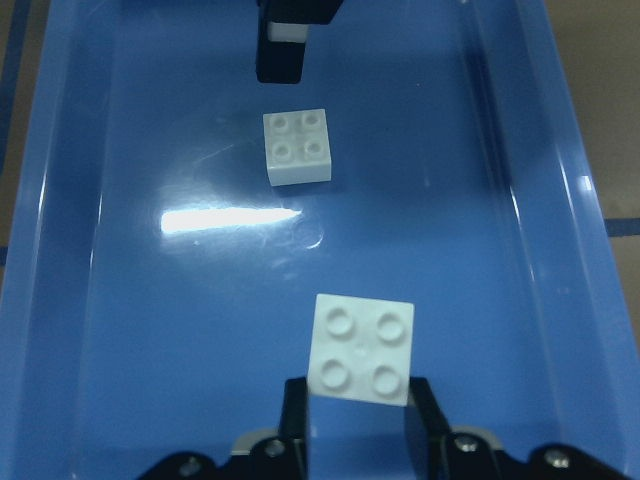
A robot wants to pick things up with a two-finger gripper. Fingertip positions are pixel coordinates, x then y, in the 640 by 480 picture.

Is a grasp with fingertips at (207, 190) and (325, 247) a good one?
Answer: No

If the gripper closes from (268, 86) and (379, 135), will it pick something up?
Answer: No

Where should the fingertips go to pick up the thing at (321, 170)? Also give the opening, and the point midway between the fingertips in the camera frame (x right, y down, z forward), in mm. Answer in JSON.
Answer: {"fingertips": [[246, 160], [349, 148]], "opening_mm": 53, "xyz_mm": [-12, -44, 239]}

